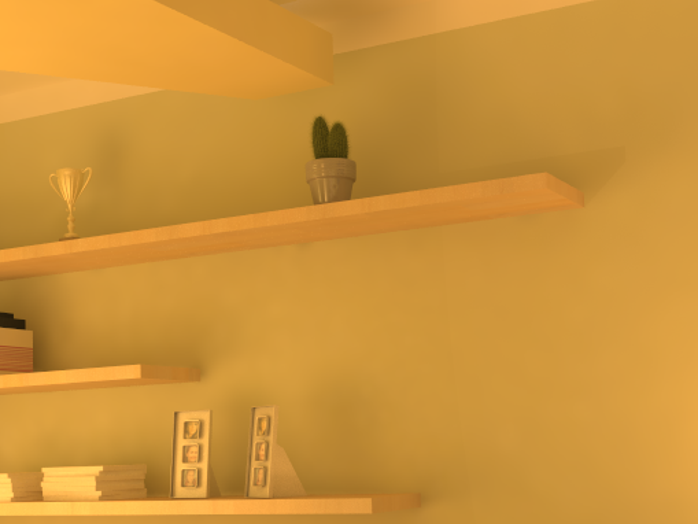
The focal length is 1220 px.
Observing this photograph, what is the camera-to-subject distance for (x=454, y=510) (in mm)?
3367

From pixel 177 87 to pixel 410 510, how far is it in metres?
1.38

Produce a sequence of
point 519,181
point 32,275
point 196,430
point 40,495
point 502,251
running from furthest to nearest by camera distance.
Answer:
point 32,275, point 40,495, point 196,430, point 502,251, point 519,181

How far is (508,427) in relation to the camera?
3321 mm

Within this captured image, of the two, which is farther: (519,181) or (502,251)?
(502,251)

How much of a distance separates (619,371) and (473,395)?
42 centimetres

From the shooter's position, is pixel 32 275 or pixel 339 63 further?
pixel 32 275

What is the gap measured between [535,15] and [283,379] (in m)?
1.29

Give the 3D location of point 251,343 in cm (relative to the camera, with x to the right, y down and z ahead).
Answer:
(-30, 25, 376)

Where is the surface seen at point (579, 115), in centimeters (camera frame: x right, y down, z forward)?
(63, -40, 334)

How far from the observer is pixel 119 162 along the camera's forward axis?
4.10 meters

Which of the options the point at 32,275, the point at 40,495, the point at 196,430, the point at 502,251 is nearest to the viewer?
the point at 502,251

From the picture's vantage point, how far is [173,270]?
12.9 feet

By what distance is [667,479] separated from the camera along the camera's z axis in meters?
3.09

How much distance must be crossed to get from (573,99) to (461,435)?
0.98 m

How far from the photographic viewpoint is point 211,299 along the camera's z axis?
3.85 metres

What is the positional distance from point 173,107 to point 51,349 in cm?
92

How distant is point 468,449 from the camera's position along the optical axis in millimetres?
3371

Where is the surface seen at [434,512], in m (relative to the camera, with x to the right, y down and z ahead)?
(0.24, 0.71, 3.40)

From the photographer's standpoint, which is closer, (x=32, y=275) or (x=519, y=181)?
(x=519, y=181)

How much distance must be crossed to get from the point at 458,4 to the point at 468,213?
0.65 metres

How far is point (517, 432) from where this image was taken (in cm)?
331

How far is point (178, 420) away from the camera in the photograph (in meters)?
3.68
